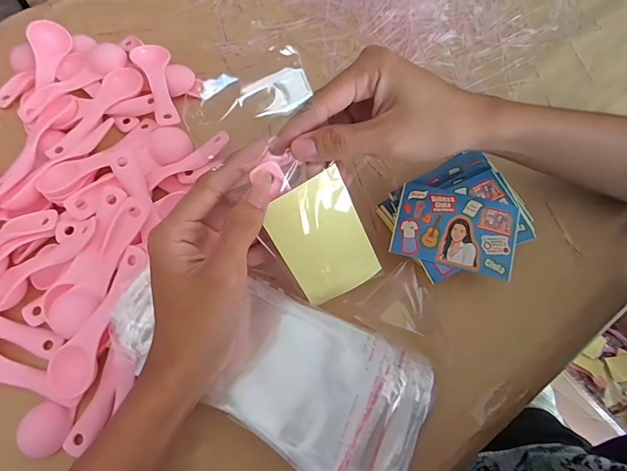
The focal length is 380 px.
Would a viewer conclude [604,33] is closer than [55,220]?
No

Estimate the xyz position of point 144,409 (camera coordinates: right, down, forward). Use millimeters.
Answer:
(-91, 94, 206)

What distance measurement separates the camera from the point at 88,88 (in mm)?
372

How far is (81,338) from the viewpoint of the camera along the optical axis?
0.274 metres

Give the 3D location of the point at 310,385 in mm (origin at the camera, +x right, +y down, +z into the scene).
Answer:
(-2, 100, 251)

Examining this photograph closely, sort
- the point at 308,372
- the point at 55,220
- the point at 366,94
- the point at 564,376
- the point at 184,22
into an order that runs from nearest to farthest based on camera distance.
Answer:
1. the point at 366,94
2. the point at 308,372
3. the point at 55,220
4. the point at 184,22
5. the point at 564,376

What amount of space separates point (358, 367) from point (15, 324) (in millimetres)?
267

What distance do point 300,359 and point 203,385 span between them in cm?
6.5

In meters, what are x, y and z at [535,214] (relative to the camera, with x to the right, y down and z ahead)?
(0.197, -0.018, 0.325)

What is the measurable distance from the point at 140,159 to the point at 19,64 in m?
0.209

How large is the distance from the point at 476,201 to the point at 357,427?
18.6 centimetres

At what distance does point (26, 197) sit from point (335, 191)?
10.06 inches

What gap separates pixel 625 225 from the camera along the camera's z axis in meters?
0.310

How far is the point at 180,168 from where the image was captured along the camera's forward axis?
1.104 ft

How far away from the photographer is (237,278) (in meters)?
0.215

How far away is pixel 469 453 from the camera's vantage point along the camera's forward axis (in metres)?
0.266

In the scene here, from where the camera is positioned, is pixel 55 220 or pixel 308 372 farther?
pixel 55 220

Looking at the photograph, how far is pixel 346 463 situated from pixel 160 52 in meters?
0.390

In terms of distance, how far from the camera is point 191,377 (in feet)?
0.719

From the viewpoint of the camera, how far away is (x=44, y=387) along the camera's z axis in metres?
0.278

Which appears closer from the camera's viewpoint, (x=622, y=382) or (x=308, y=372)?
(x=308, y=372)

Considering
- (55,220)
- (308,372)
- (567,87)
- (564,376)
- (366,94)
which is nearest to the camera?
(366,94)

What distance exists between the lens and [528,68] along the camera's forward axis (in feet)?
1.200
